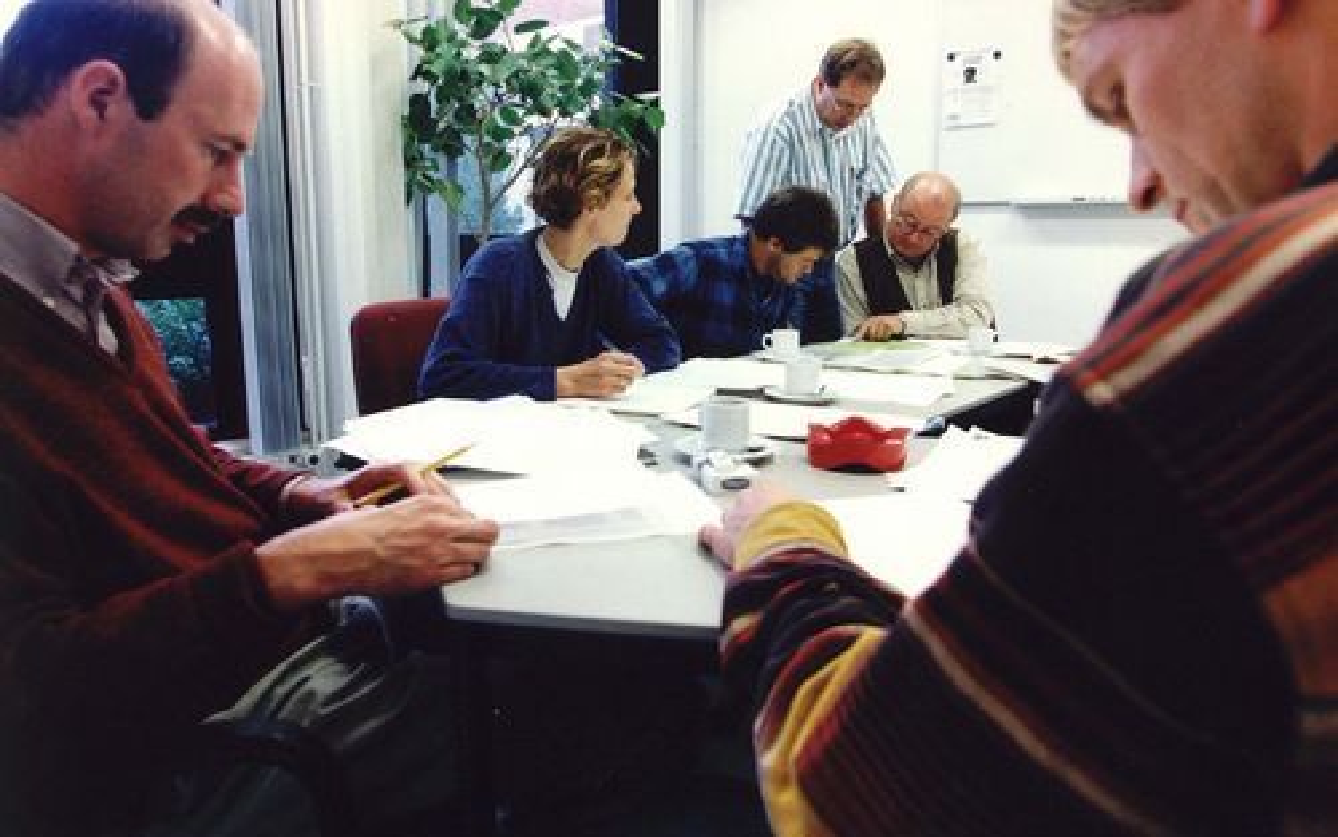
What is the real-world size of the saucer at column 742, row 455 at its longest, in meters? 0.14
